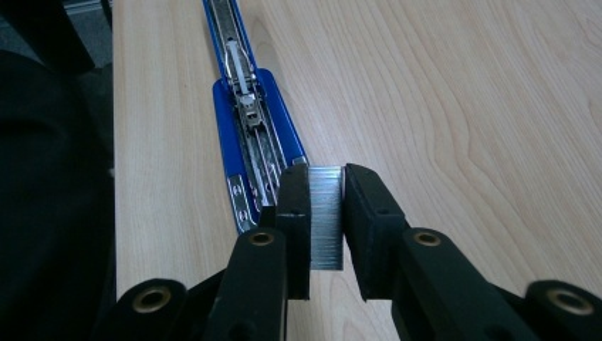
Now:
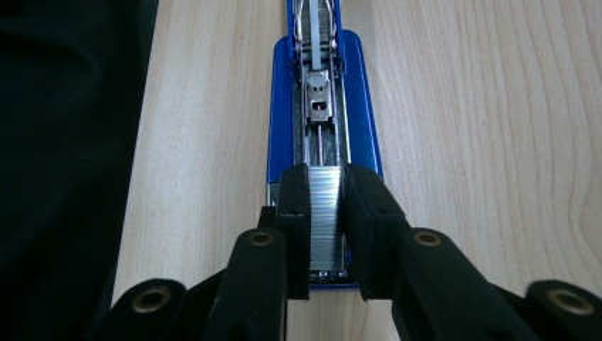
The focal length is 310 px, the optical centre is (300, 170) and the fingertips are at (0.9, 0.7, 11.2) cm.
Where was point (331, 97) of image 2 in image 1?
[259, 110]
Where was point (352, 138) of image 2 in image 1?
[279, 134]
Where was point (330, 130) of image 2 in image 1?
[263, 131]
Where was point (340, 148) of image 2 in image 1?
[272, 141]
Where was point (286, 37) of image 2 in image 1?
[219, 79]
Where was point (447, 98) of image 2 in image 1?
[338, 101]
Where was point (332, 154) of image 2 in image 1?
[268, 145]
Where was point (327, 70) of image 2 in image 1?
[253, 93]
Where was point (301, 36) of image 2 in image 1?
[230, 75]
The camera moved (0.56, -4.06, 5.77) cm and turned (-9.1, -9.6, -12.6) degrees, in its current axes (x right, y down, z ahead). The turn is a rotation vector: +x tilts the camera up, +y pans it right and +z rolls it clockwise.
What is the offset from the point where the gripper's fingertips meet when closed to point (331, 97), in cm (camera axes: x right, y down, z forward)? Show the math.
In image 1: (259, 110)
Lens distortion: small
With the camera's turn undone = (259, 110) rotated by (9.1, 9.6, 12.6) degrees = (330, 55)
Parallax in y = 55 − 97 = -42 px
Pixels from centre = 55 − 170 = -115 px
Depth = (focal length × move down − pixels from centre × move ahead) / parallax = (310 × (-4.06) − (-115) × 5.77) / (-42) = (-1258.6 − (-663.55)) / (-42) = -595.05 / (-42) = 14.2 cm
Right of the camera = (x − centre x) × depth / focal length = (331 − 300) × 14.2 / 310 = 1.4 cm
Down from the camera = (y − centre y) × depth / focal length = (97 − 170) × 14.2 / 310 = -3.3 cm
Offset = (right, down, depth) − fingertips = (1.4, -3.3, 14.2) − (0.9, 0.7, 11.2) = (0.5, -4.0, 3.0) cm
Is that point where the fingertips would close? no
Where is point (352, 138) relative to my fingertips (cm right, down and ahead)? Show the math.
In image 1: (279, 134)
Lens distortion: small
With the camera's turn undone = (279, 134) rotated by (9.1, 9.6, 12.6) degrees = (345, 85)
Parallax in y = 85 − 138 = -53 px
Pixels from centre = 85 − 170 = -85 px
Depth = (focal length × move down − pixels from centre × move ahead) / parallax = (310 × (-4.06) − (-85) × 5.77) / (-53) = (-1258.6 − (-490.45)) / (-53) = -768.15 / (-53) = 14.5 cm
Right of the camera = (x − centre x) × depth / focal length = (352 − 300) × 14.5 / 310 = 2.4 cm
Down from the camera = (y − centre y) × depth / focal length = (138 − 170) × 14.5 / 310 = -1.5 cm
Offset = (right, down, depth) − fingertips = (2.4, -1.5, 14.5) − (0.9, 0.7, 11.2) = (1.5, -2.2, 3.3) cm
Is that point where the fingertips would close? no
